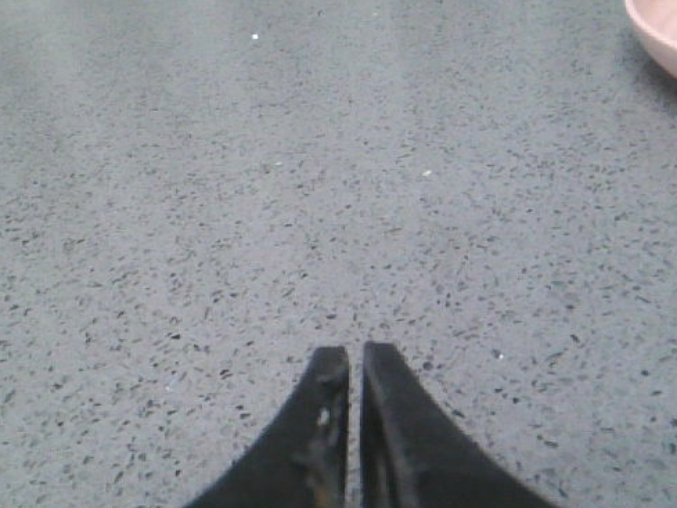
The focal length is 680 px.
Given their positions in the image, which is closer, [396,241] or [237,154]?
[396,241]

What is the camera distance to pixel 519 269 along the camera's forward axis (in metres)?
0.21

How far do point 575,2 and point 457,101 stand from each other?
133mm

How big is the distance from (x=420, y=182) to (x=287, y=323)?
0.274 ft

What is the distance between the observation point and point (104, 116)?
354 mm

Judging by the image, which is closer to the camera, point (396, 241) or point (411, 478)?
point (411, 478)

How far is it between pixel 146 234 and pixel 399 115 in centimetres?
12.2

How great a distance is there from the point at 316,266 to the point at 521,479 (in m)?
0.10

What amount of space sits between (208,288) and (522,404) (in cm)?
10.7

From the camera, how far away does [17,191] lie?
0.30 m

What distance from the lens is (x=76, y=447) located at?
0.18 m

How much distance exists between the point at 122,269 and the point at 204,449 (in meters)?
0.09

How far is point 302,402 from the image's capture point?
91 millimetres

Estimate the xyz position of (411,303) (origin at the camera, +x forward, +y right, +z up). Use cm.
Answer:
(20.3, 2.2, -1.5)

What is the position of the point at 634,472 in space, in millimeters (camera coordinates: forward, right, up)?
(149, 64, -47)

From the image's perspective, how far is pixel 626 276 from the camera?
0.647ft

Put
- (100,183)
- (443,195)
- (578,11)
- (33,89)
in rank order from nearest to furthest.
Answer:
(443,195) < (100,183) < (578,11) < (33,89)

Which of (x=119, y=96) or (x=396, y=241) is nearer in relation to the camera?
(x=396, y=241)

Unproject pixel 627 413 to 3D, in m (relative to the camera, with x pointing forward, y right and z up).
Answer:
(0.161, 0.068, -0.037)

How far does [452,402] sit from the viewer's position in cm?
17.1

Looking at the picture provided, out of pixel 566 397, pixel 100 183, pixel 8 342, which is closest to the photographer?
pixel 566 397

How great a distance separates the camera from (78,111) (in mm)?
365

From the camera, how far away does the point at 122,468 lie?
172mm
